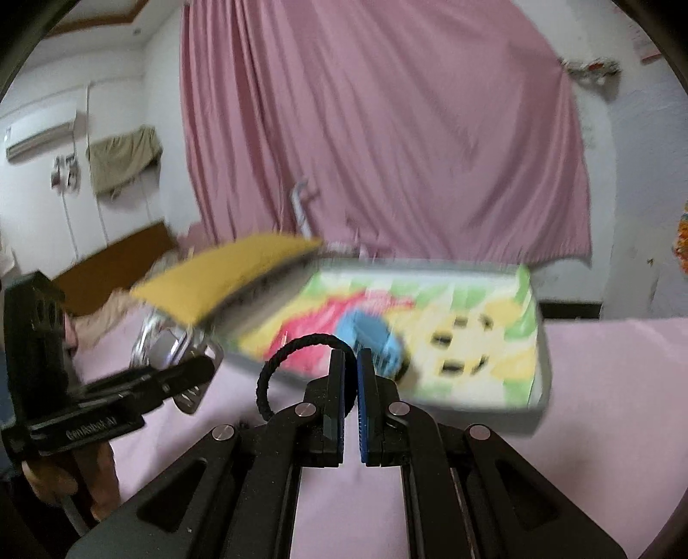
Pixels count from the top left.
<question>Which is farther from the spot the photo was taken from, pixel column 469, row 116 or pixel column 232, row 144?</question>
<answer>pixel column 232, row 144</answer>
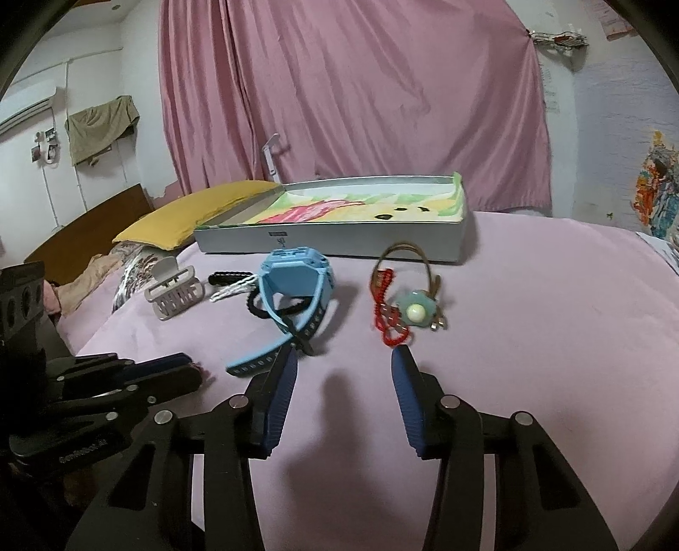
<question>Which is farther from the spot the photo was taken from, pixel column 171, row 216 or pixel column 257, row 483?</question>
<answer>pixel column 171, row 216</answer>
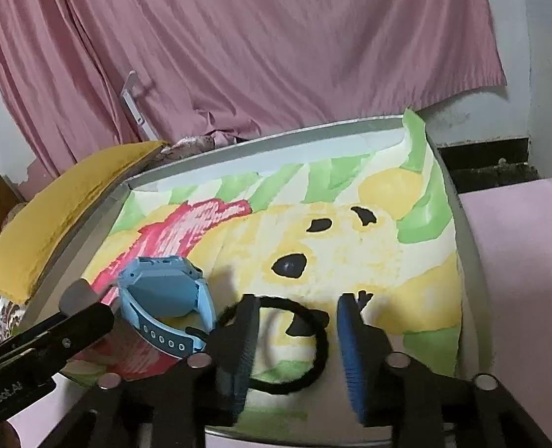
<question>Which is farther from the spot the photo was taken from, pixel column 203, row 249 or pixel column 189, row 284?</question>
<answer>pixel column 203, row 249</answer>
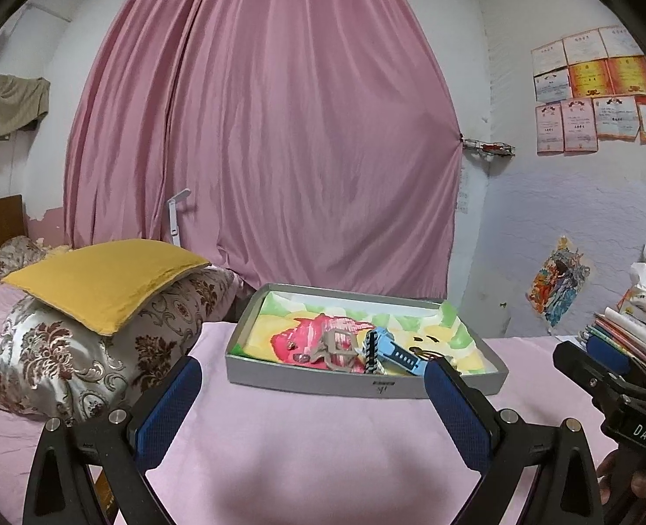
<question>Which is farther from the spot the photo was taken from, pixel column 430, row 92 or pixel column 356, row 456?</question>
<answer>pixel column 430, row 92</answer>
